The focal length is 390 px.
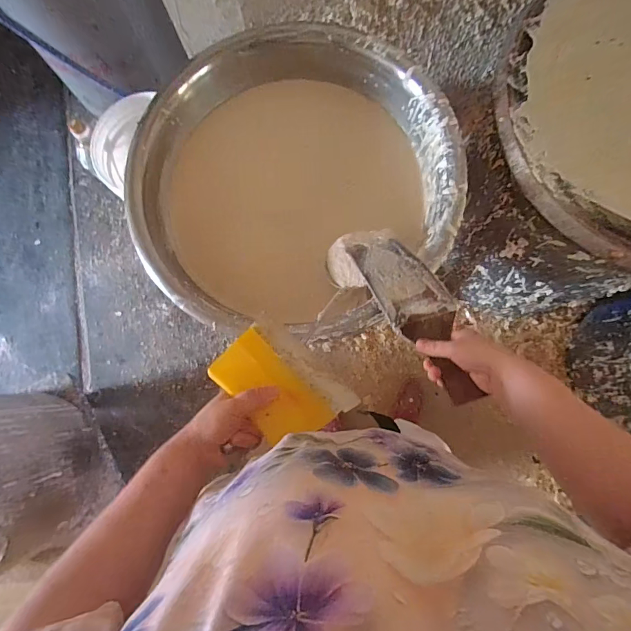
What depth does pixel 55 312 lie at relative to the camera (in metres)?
1.314

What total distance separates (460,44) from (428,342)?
93.9 cm

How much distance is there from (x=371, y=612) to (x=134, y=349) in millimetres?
1270

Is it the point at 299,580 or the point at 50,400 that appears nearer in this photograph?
the point at 299,580

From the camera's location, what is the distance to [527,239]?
78.6 centimetres

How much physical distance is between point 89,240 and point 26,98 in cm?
51.4

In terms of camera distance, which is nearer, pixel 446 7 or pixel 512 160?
pixel 512 160

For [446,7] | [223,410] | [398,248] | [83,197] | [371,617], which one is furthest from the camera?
[83,197]

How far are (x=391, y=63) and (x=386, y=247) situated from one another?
331 mm

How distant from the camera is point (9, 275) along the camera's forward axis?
1288mm

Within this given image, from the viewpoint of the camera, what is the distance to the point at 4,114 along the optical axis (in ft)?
4.253

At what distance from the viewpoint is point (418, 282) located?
1.913 feet

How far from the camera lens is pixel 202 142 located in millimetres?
750

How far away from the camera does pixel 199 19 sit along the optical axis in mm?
882

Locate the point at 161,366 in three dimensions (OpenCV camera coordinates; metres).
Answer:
(-0.509, 0.167, 1.291)

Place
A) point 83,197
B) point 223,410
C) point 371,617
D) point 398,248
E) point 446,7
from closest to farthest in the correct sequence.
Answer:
point 371,617 < point 223,410 < point 398,248 < point 446,7 < point 83,197

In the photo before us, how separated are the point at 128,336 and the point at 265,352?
99.0cm

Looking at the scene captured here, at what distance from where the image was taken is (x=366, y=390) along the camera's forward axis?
4.201 ft

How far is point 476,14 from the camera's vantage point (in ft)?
3.159

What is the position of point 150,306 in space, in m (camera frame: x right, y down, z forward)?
(-0.546, -0.031, 1.298)

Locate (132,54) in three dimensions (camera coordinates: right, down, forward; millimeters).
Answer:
(-466, -665, 1000)

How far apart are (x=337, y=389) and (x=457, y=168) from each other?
44.0cm

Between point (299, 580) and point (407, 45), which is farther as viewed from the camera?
point (407, 45)
